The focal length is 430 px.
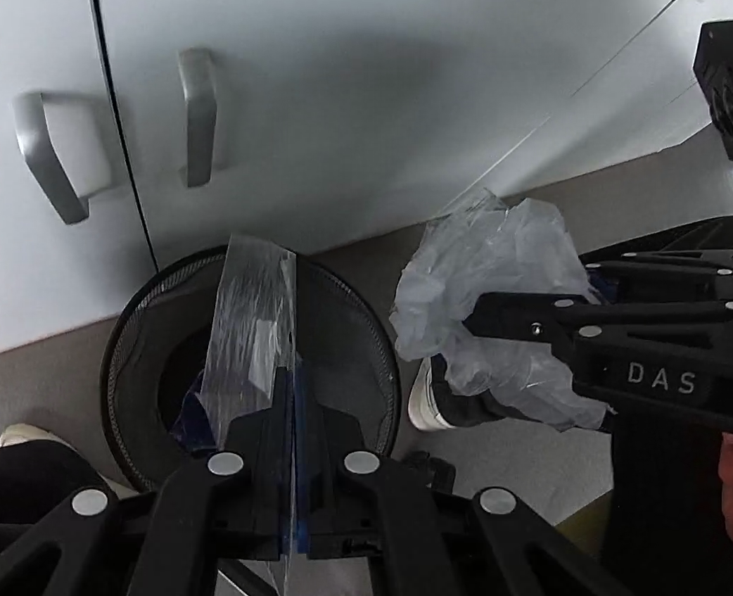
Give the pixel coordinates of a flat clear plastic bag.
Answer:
(250, 328)

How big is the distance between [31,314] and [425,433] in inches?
22.97

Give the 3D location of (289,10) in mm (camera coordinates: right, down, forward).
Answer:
(-27, -118, 148)

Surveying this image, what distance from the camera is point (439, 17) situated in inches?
7.41

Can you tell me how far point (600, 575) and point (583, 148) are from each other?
749 mm

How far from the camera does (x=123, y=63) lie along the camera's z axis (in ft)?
0.43

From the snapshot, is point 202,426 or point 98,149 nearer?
point 98,149

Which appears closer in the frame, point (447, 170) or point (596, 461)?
point (447, 170)

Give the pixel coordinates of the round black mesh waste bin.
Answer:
(148, 307)

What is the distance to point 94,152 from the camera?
0.17 m

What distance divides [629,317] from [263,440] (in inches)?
4.26

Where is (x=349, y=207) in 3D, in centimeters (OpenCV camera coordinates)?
(-1.7, -9.7, 45.7)

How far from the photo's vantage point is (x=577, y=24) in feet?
0.76

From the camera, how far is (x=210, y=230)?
1.161 ft

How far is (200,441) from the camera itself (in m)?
0.48

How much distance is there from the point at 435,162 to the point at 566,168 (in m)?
0.50

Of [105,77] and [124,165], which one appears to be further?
[124,165]

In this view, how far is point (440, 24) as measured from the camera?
0.20 metres

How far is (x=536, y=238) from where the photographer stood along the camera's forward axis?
0.16m
